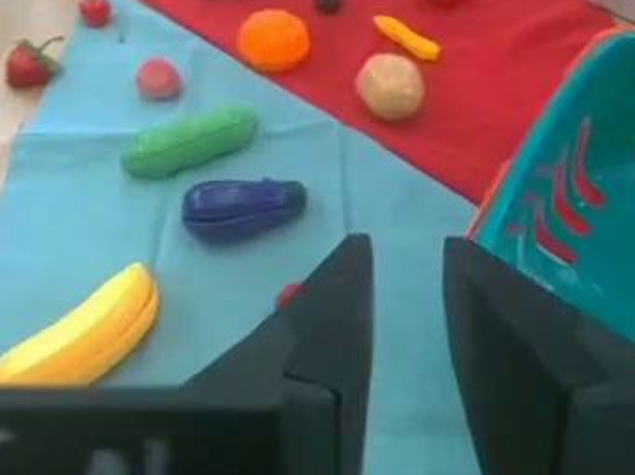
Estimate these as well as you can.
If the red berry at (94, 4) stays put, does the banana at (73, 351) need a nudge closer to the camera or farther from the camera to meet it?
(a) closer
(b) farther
(b)
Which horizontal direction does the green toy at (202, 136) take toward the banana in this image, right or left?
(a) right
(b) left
(b)
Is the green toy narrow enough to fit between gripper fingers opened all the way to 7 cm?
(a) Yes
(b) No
(a)
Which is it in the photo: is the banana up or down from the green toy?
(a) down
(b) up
(a)
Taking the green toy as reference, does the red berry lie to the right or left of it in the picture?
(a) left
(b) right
(a)
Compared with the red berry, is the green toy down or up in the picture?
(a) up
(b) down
(b)
